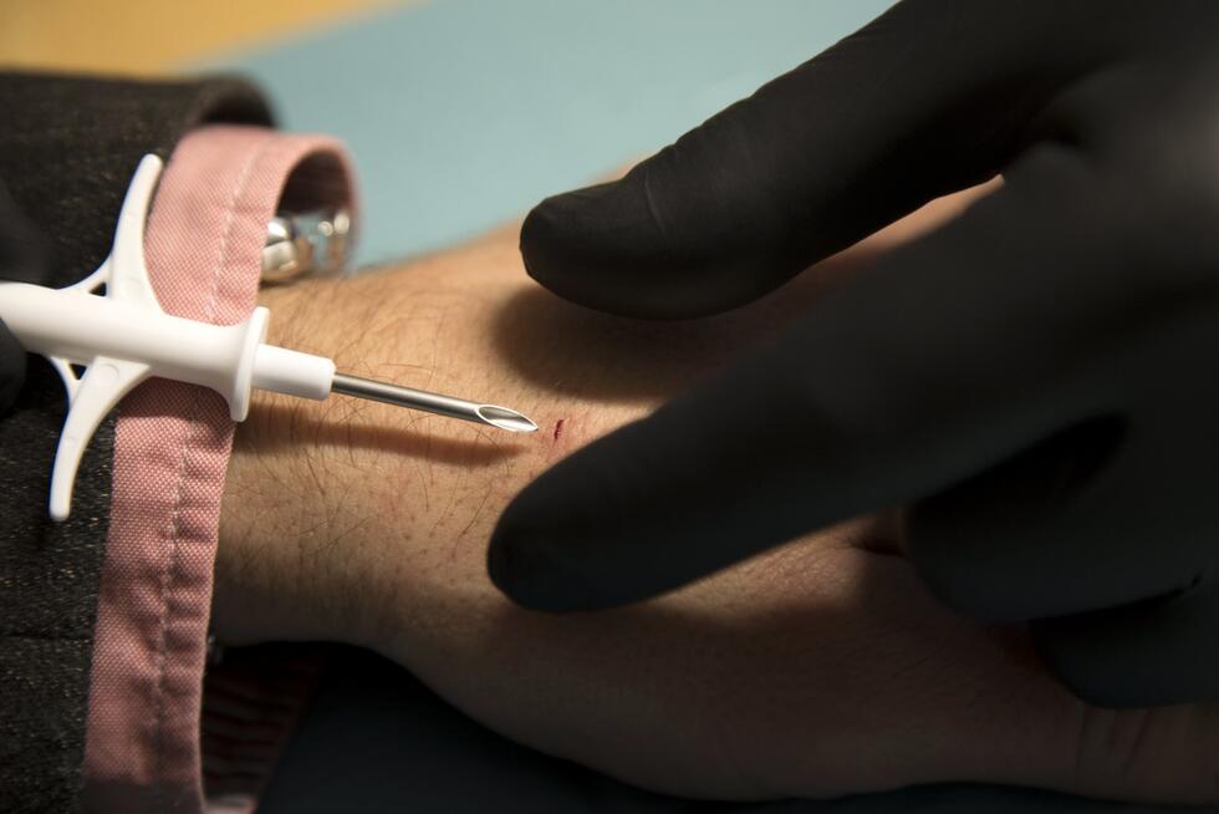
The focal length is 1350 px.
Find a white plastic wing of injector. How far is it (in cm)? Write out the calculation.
Position in the image: (106, 367)
Edge pixels: (56, 519), (153, 156)
Apparent size = √((153 - 56)² + (519 - 156)²) = 376 px
Physical size ≈ 5.4 cm
Depth = focal length × physical size / apparent size = 1350 × 5.4 / 376 = 19.4 cm
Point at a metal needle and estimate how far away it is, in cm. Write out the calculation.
Position in the image: (432, 403)
Edge pixels: (335, 381), (536, 426)
Apparent size = √((536 - 335)² + (426 - 381)²) = 206 px
Physical size ≈ 2.9 cm
Depth = focal length × physical size / apparent size = 1350 × 2.9 / 206 = 19.0 cm
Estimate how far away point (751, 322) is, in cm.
21.5
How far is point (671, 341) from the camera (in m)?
0.214
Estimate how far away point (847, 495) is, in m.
0.164
